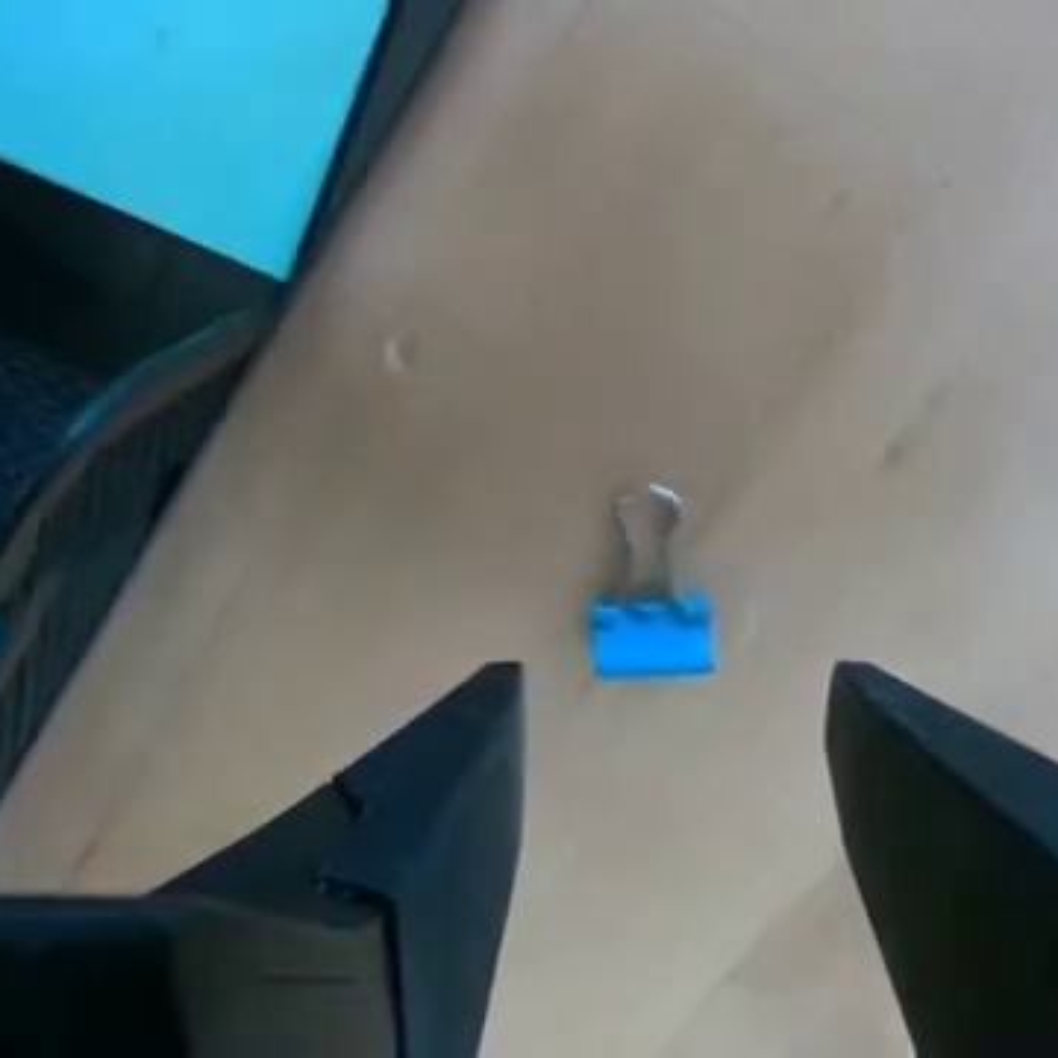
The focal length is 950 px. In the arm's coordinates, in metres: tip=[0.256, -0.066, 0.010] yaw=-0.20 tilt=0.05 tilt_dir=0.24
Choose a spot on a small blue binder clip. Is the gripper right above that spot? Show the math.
Small blue binder clip: at (650, 630)
Where the gripper would land: (632, 633)
Gap right in the picture ≈ 0.003 m
Gap up in the picture ≈ 0.000 m
Picture right, in the arm's axes = (cos(yaw), sin(yaw)) = (cos(-0.20), sin(-0.20)) = (0.980, -0.199)
Picture up, in the arm's axes = (-sin(yaw), cos(yaw)) = (0.199, 0.980)
Move = gap right × picture right + gap up × picture up = 0.003 × (0.980, -0.199) + 0.000 × (0.199, 0.980) = (0.003, -0.001) m
Goal = tip + move = (0.256, -0.066) + (0.003, -0.001) = (0.259, -0.067) m
Length of the move = √(0.003² + (-0.001)²) = 0.003 m
Lined up (within 0.02 m)? 0.003 < 0.02, so yes
